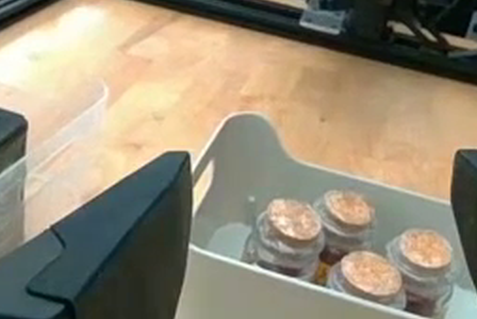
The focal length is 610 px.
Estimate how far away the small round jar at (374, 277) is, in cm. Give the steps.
Physical size ≈ 3.3 cm
Opposite edges: (335, 266), (402, 286)
Apparent size = √((402 - 335)² + (286 - 266)²) = 70 px
Distance = focal length · physical size / apparent size = 610 · 3.3 / 70 = 28.8 cm
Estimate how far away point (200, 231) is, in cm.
37.6
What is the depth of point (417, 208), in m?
0.380
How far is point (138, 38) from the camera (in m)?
0.661
